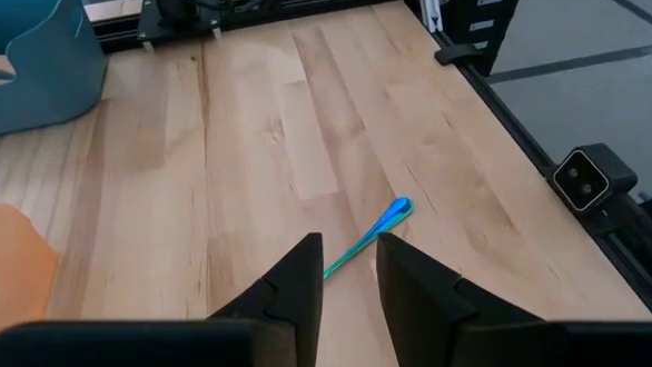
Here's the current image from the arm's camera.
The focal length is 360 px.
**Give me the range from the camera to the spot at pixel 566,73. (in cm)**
181.0

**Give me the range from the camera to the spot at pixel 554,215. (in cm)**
33.8

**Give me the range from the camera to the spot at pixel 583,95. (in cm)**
170.5

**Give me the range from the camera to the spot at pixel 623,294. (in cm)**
29.0

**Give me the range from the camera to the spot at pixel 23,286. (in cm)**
28.8

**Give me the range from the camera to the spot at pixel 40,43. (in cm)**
37.8

